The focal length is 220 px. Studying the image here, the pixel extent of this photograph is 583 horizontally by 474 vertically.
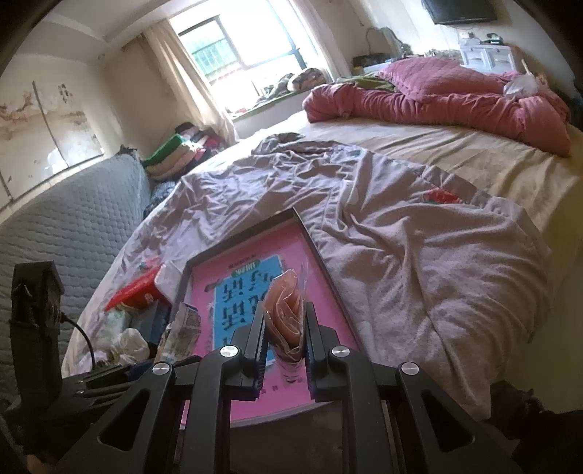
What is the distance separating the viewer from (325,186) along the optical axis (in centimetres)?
44.4

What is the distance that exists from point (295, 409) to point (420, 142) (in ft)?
1.876

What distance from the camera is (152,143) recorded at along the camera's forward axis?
2216mm

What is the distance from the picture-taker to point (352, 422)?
0.045m

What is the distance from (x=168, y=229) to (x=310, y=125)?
0.833 m

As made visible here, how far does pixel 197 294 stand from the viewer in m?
0.342

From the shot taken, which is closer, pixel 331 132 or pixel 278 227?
pixel 278 227

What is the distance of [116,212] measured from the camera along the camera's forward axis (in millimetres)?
1041

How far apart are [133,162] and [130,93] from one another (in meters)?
1.418

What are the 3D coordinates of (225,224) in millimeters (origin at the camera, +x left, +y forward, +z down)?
(147, 516, -60)

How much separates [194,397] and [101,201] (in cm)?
141.6

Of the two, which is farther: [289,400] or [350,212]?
[350,212]

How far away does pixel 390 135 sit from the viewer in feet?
1.795

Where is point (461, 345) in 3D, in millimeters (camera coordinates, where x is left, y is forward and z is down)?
(-155, 141, 85)

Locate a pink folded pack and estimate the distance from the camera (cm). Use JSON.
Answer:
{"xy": [285, 306], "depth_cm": 9.5}

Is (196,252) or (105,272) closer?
(196,252)

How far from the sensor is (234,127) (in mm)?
2291

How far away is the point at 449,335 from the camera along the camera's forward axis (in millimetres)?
152
